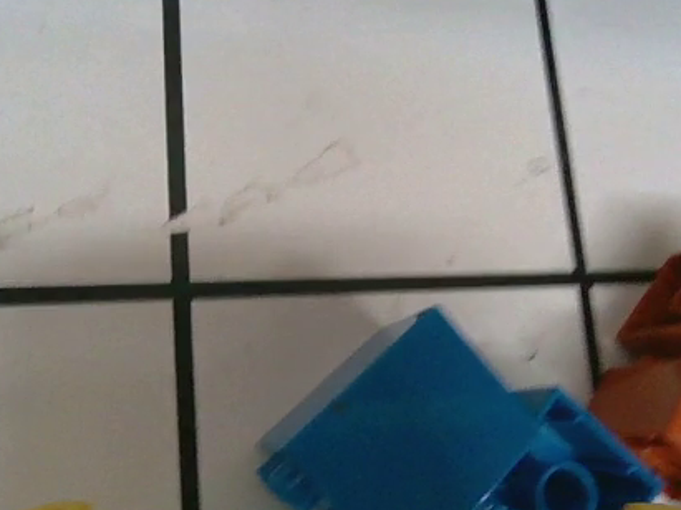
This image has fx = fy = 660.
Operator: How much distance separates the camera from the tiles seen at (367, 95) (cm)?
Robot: 16.3
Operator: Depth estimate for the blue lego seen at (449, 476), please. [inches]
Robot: 4.5
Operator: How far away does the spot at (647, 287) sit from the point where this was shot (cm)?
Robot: 17.2
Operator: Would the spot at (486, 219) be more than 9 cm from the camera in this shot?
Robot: Yes
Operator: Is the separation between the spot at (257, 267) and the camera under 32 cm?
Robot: Yes
